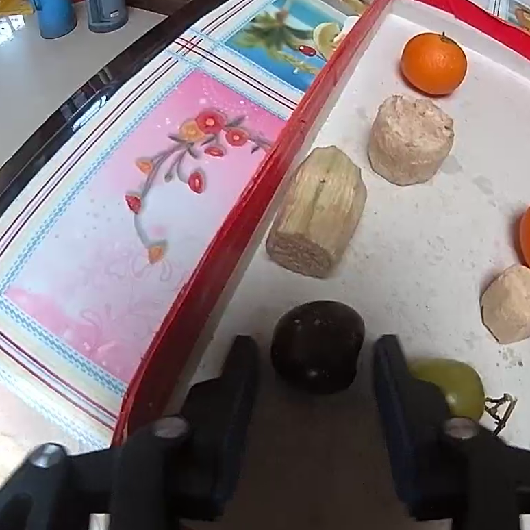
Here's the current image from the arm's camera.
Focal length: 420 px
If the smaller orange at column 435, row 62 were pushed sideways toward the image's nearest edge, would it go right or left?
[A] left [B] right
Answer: [B]
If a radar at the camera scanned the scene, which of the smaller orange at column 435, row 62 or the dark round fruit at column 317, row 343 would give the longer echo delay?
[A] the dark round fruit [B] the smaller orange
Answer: [B]
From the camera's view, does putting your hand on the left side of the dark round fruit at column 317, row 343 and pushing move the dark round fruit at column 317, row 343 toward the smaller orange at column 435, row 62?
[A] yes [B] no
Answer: [A]
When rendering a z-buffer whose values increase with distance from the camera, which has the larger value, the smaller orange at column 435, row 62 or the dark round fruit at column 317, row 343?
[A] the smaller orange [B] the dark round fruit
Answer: [A]
